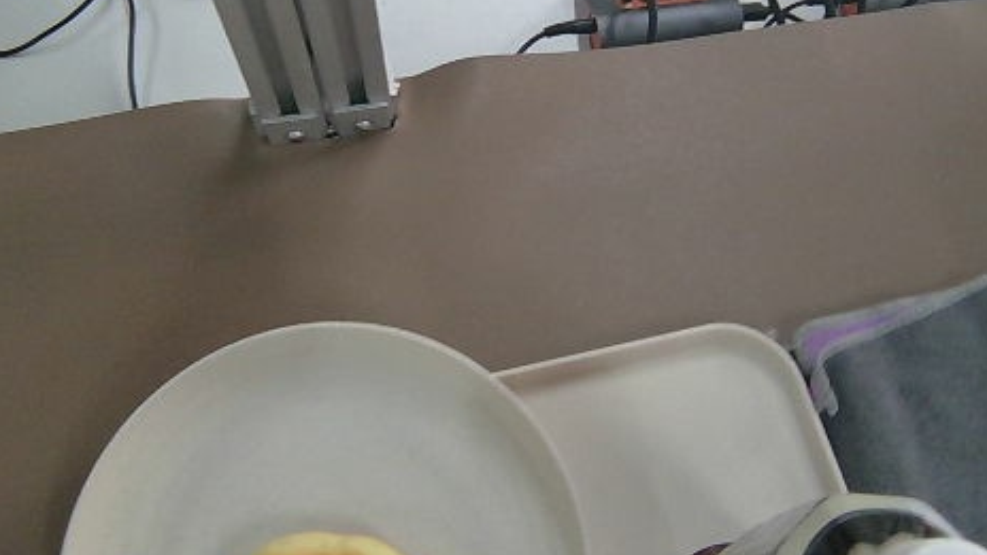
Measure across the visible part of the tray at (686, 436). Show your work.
Real size ≈ 10.7 cm
Edge pixels: (588, 542), (843, 487)
Apparent size = √((843 − 588)² + (542 − 487)²) = 261 px
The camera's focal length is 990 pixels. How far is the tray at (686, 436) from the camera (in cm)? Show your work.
Distance from the camera = focal length × real size / apparent size = 990 × 10.7 / 261 = 40.6 cm
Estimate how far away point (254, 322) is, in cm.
43.3
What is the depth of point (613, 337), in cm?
44.4
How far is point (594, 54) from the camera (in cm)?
51.9
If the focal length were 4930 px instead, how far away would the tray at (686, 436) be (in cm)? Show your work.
Distance from the camera = focal length × real size / apparent size = 4930 × 10.7 / 261 = 202.1 cm
